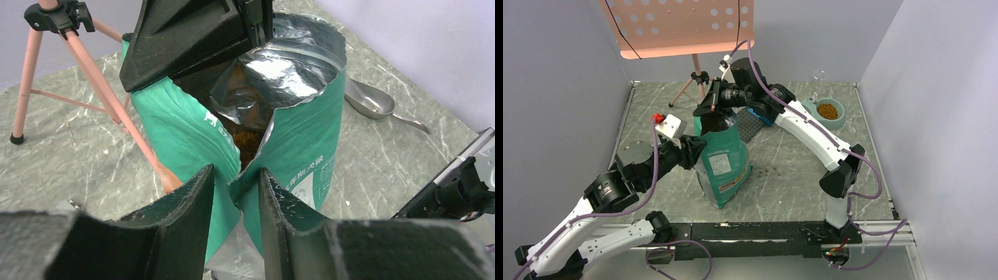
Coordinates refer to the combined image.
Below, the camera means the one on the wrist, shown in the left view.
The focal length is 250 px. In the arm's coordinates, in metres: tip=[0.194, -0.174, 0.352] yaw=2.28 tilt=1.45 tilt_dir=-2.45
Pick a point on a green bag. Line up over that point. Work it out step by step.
Green bag: at (303, 145)
Spot straight below the gripper: (236, 171)
Offset right in the image ≈ 0.044 m
Offset up in the image ≈ 0.023 m
Image right, in the arm's axes = (cos(yaw), sin(yaw)) = (cos(2.28), sin(2.28)) = (-0.651, 0.759)
Image up, in the arm's axes = (-sin(yaw), cos(yaw)) = (-0.759, -0.651)
Move = offset right × image right + offset up × image up = 0.044 × (-0.651, 0.759) + 0.023 × (-0.759, -0.651) = (-0.046, 0.018) m
New position = tip + move = (0.194, -0.174) + (-0.046, 0.018) = (0.148, -0.156) m
Distance to move = √((-0.046)² + 0.018²) = 0.049 m
Lined up before the move (within 0.02 m)? 0.049 ≥ 0.02, so no
